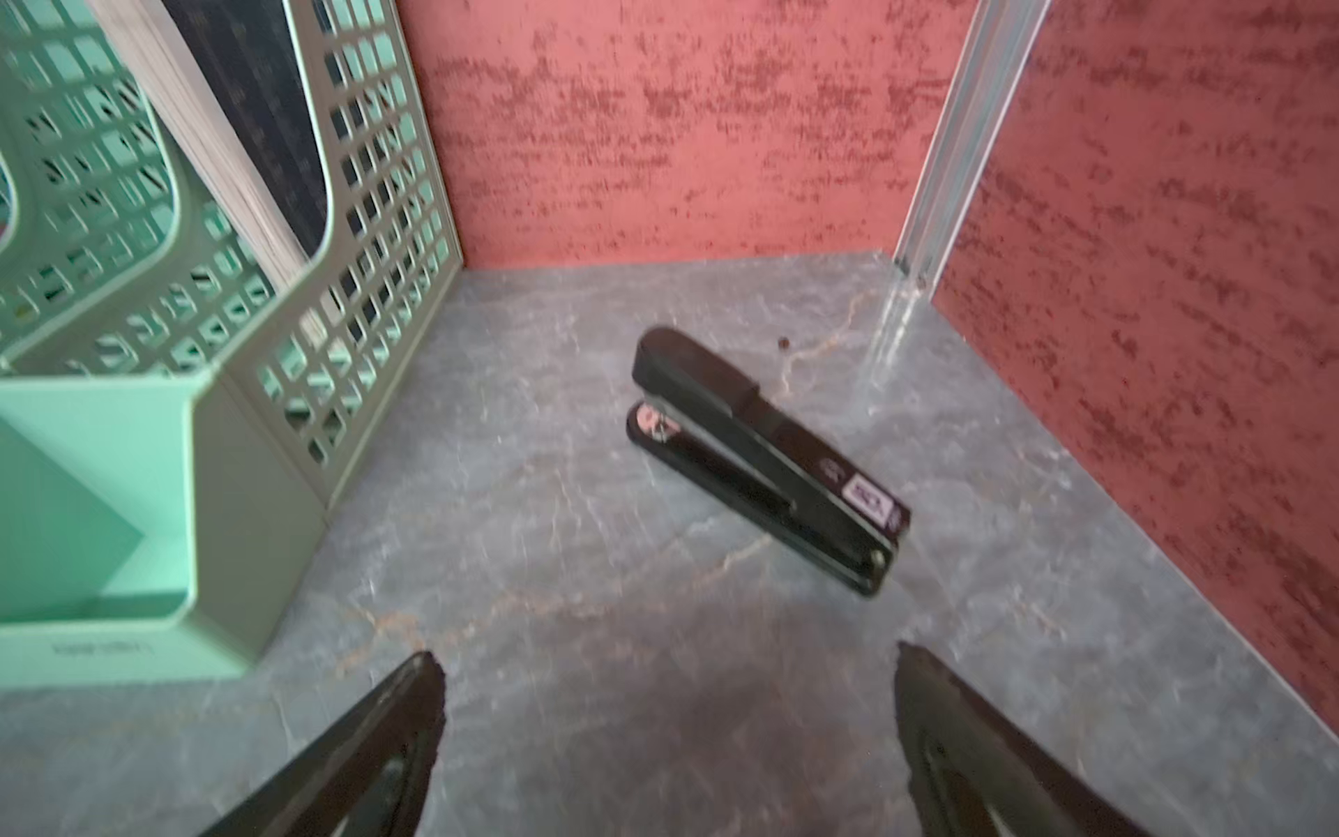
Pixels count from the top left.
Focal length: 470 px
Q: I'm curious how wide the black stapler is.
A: Around 52 millimetres
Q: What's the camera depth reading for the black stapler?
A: Around 214 millimetres
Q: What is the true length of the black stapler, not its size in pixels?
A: Around 141 millimetres
